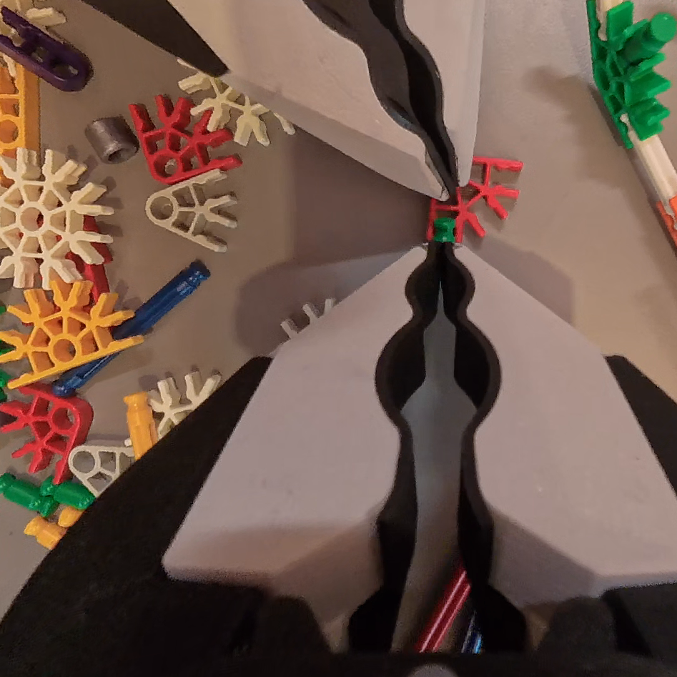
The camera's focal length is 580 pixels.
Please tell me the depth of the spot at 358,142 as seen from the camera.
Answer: The depth of the spot at 358,142 is 123 mm.
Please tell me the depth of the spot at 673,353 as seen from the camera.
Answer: The depth of the spot at 673,353 is 147 mm.
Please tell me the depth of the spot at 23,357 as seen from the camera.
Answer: The depth of the spot at 23,357 is 176 mm.
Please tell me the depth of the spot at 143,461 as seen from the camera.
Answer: The depth of the spot at 143,461 is 83 mm.
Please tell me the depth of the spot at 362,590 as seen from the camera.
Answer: The depth of the spot at 362,590 is 77 mm.
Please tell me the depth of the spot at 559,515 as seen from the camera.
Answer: The depth of the spot at 559,515 is 67 mm.
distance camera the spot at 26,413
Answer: The distance between the camera and the spot at 26,413 comes out to 185 mm.
